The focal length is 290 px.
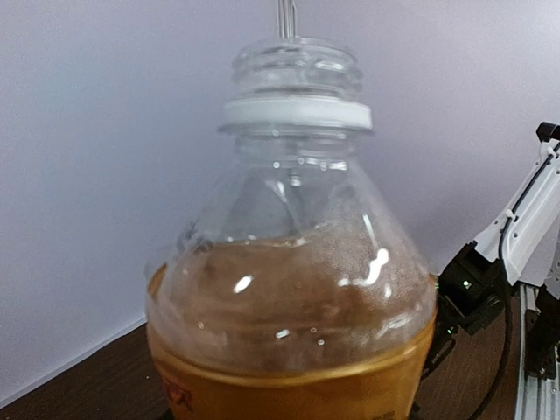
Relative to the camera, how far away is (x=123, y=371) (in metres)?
0.434

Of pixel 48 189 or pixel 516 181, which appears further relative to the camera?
pixel 516 181

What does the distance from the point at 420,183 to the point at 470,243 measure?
1.379ft

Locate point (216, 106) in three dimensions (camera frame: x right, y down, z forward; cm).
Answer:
(-16.8, -26.7, 64.8)

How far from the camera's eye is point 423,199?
0.701 meters

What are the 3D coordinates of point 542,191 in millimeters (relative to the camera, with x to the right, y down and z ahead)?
(285, -31, 244)

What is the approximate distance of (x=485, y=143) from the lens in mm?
557

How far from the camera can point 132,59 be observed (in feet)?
1.488

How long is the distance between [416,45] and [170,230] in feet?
2.354

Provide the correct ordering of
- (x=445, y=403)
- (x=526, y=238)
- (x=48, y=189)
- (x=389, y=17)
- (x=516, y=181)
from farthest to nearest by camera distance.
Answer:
1. (x=389, y=17)
2. (x=516, y=181)
3. (x=48, y=189)
4. (x=445, y=403)
5. (x=526, y=238)

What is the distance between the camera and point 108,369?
431mm

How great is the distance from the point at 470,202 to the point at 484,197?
1.52 inches

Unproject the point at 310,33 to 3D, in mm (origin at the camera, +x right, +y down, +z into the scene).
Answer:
(65, -536, 735)

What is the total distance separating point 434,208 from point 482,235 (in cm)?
42.0

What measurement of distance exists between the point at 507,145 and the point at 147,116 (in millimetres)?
776

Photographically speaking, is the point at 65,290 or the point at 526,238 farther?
the point at 65,290

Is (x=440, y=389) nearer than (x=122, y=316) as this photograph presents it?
Yes

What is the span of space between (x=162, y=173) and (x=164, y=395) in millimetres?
426

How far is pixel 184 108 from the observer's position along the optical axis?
1.899 feet

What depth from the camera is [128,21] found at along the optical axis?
1.376 feet

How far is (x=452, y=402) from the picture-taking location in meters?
0.358

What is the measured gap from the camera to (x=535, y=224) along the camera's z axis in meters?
0.248

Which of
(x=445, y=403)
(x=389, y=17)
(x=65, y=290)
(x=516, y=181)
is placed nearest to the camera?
(x=445, y=403)
